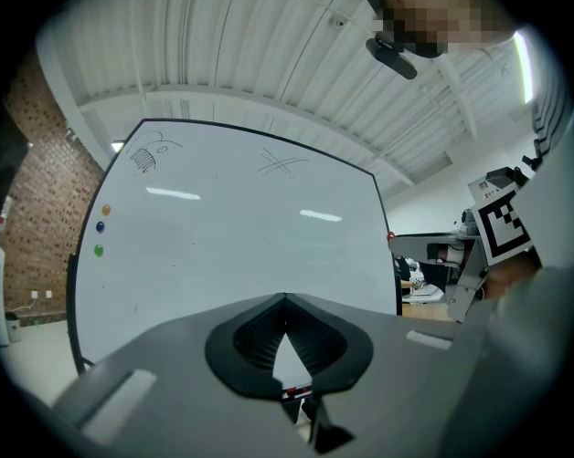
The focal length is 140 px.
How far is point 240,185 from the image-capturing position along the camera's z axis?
39.8cm

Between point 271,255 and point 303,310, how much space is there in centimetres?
29.5

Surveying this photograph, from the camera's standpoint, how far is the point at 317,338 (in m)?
0.069

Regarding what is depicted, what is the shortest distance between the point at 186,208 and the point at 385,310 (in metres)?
0.820

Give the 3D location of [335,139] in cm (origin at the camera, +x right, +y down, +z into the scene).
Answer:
(69.0, -126.8, 168.3)

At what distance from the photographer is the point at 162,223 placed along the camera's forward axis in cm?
28.3

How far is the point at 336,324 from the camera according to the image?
0.063 metres

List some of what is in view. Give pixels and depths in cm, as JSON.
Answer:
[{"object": "whiteboard", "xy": [239, 242], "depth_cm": 35.0}]

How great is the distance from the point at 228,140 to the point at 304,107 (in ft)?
5.100

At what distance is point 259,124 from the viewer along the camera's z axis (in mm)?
1529

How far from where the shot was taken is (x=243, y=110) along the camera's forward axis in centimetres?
130.6

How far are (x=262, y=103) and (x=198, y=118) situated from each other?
840mm

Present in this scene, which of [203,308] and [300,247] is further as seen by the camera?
[300,247]

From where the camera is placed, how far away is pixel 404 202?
292.4 cm

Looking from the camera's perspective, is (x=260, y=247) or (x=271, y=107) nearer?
(x=260, y=247)

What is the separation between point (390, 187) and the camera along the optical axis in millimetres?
3009

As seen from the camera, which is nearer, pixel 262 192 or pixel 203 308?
pixel 203 308

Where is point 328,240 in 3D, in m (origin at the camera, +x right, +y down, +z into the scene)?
(0.142, 0.039, 0.459)
